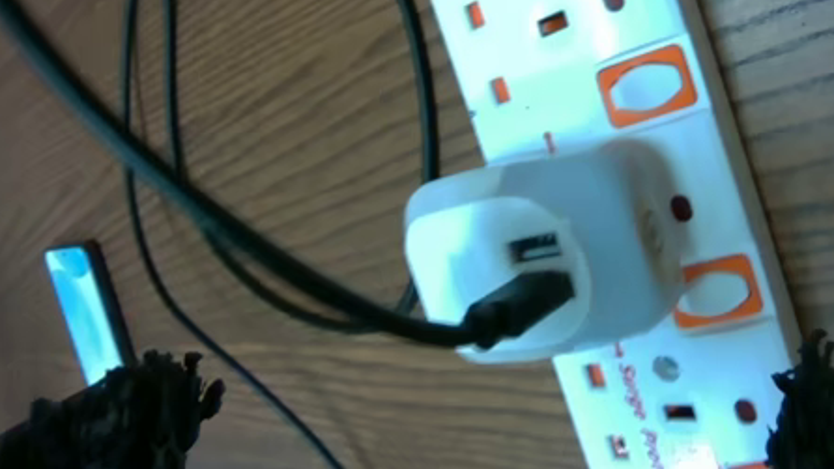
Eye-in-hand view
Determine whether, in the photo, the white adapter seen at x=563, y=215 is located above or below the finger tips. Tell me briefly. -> The white adapter seen at x=563, y=215 appears above the finger tips in the photo.
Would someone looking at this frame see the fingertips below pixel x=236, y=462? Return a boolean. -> False.
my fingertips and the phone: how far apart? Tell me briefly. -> It's 16.7 inches.
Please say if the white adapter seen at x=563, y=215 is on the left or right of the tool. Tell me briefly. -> Right, judging by the image.
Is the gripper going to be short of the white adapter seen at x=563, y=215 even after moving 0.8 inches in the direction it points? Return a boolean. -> True
